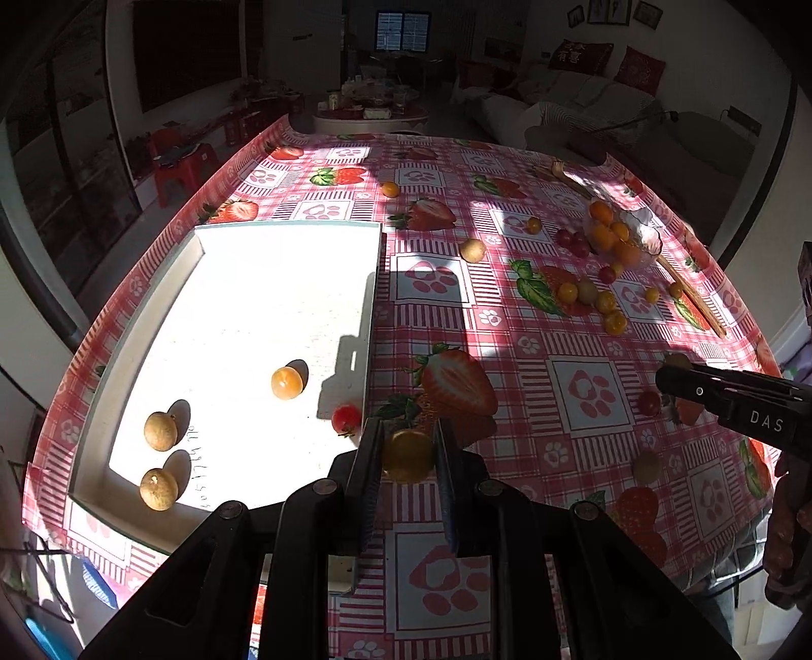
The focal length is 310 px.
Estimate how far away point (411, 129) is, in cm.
151.5
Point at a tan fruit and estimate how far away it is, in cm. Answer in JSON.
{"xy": [472, 251], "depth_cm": 28.8}
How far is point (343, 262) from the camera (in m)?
0.286
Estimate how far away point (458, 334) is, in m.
0.247
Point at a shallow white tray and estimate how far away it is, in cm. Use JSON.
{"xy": [246, 299], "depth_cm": 24.7}
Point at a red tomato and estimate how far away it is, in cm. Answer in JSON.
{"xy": [345, 420], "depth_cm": 17.8}
